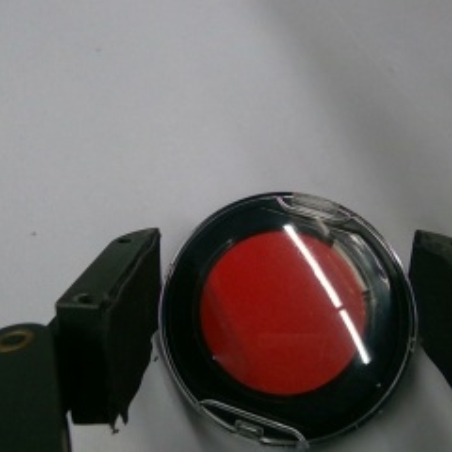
Q1. Width across the single round case near (x=289, y=317), please. I need it in centimeters.
A1. 5.8 cm

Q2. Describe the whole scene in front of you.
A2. A round black case with a clear lid sits between two dark gripper fingers, and a red disc is visible inside it. A bright streak of light reflects off the lid. The background is a plain, pale grey-white surface with a few tiny specks.

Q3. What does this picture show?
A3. It shows a round compact-like case with a red centre, positioned between the dark jaws of a gripper over a pale surface.

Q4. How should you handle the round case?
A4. Grip it gently by its sides so the clear lid doesn't crack or pop open.

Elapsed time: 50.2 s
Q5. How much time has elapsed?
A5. 50.2 seconds

